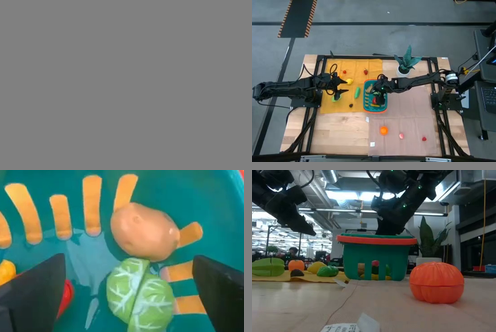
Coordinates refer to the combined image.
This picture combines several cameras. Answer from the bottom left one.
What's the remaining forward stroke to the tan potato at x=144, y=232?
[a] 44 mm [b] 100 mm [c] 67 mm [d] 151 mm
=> [c] 67 mm
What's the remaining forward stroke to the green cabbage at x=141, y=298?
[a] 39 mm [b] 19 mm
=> [a] 39 mm
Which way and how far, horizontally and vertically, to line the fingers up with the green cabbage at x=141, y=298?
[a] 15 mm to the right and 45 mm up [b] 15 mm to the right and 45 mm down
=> [b] 15 mm to the right and 45 mm down
